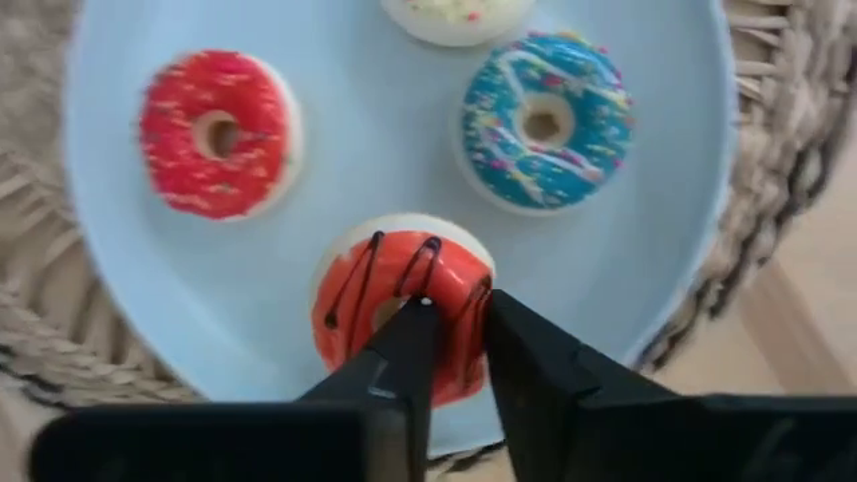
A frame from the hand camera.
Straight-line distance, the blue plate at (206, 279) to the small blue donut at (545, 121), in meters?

About 0.117 m.

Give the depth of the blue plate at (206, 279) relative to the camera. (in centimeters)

Depth: 14.2 cm.

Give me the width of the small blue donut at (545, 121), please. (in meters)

Just about 0.046 m.

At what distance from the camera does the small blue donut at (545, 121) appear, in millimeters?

That's 121 mm.

